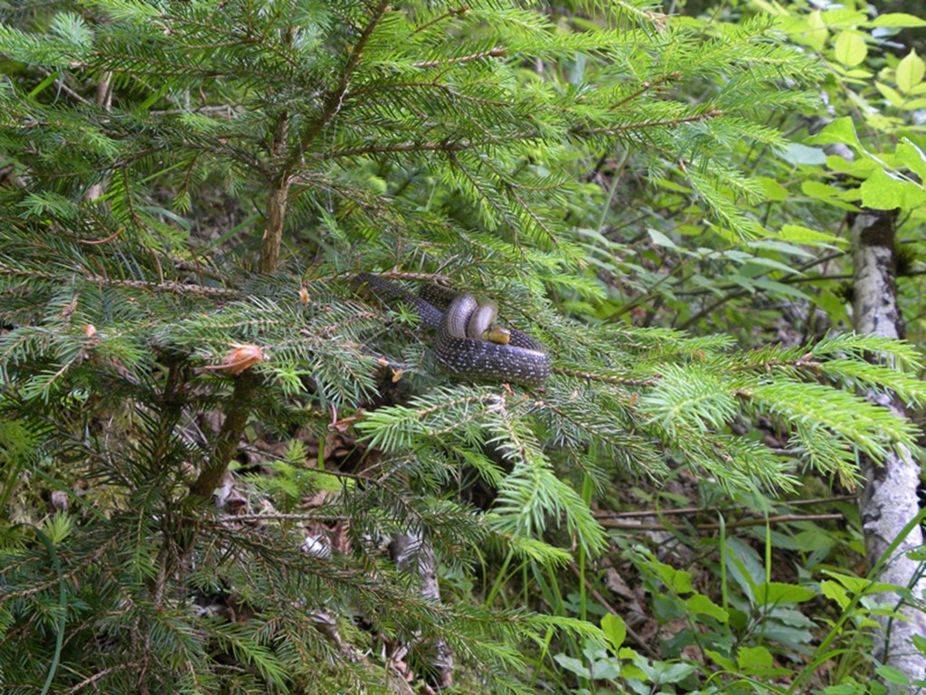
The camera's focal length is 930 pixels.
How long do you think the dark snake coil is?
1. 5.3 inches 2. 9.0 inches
1. 5.3 inches
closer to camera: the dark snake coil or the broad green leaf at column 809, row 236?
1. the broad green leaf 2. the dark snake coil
2. the dark snake coil
